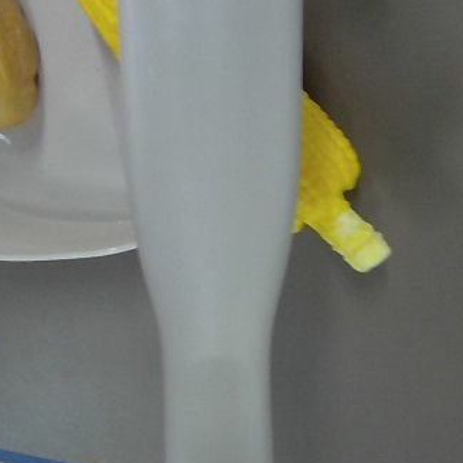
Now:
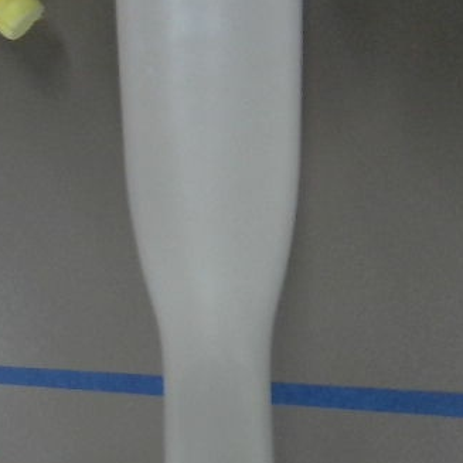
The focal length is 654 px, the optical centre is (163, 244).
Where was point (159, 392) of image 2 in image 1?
out of view
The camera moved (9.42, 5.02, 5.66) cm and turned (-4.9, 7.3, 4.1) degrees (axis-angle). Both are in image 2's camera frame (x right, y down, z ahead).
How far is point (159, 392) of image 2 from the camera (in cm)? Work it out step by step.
Match in image 1: out of view, so can't triangulate
Depth by eye ≈ 28.0 cm
